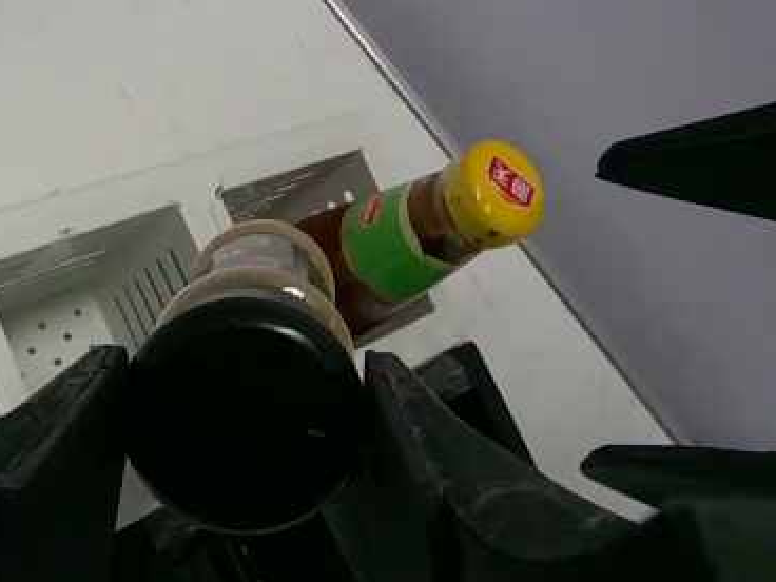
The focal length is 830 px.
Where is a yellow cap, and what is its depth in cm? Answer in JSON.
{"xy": [494, 192], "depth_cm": 25.3}
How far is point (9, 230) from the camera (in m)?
0.261
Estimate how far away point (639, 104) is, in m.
0.525
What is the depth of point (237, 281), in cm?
15.9
